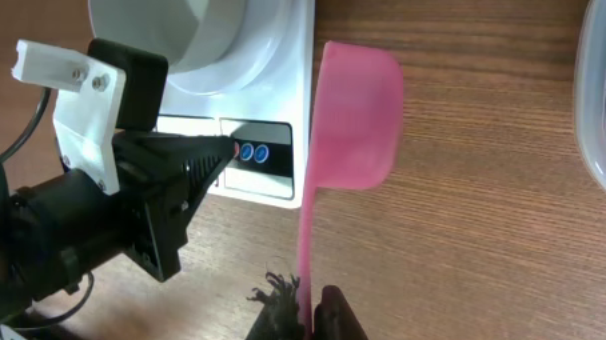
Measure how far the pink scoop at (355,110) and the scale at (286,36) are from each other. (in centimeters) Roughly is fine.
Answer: ~19 centimeters.
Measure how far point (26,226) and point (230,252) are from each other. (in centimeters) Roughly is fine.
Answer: ~18 centimeters.
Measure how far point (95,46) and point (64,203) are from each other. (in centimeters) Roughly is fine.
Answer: ~8 centimeters.
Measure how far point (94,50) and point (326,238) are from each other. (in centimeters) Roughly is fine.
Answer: ~19 centimeters.
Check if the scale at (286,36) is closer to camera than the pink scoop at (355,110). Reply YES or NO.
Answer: NO.
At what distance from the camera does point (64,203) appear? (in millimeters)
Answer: ~230 millimeters.
